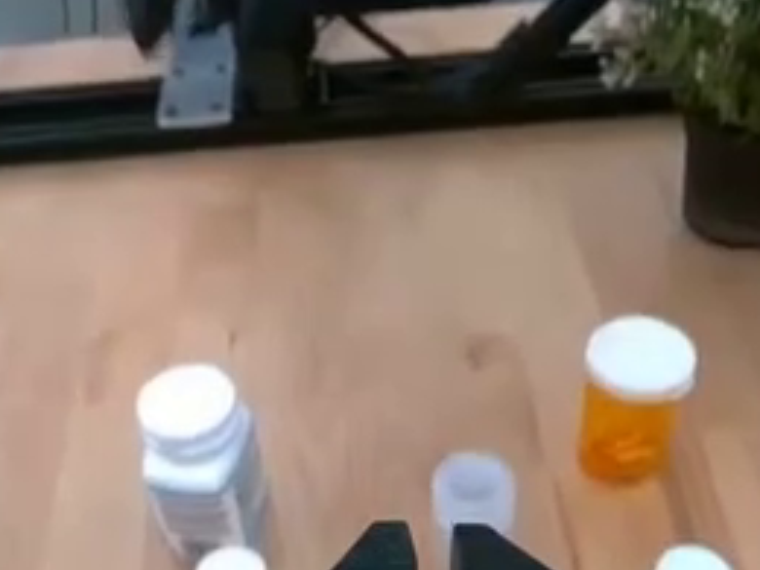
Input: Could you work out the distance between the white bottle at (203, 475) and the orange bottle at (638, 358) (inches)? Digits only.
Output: 7.3
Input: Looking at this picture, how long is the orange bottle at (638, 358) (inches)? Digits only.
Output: 2.9
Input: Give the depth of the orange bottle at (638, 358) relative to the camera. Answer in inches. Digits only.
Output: 15.6
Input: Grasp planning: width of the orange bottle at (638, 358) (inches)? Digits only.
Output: 1.5
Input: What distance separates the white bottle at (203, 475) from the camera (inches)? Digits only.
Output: 14.7
